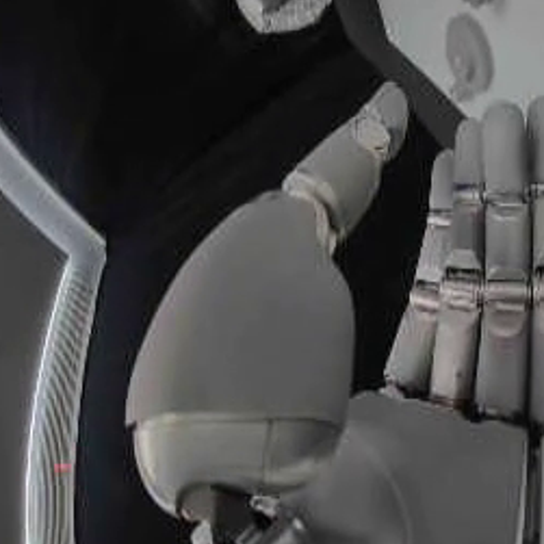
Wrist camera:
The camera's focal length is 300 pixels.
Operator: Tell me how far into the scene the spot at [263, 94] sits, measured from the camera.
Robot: It's about 131 centimetres away.
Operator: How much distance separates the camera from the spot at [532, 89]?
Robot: Depth: 14 centimetres.
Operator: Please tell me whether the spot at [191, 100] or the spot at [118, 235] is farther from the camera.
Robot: I think the spot at [118, 235].
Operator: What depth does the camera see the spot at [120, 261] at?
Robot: About 156 centimetres.
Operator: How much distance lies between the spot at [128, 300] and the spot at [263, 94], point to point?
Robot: Best guess: 100 centimetres.
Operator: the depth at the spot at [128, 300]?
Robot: 140 centimetres or so.
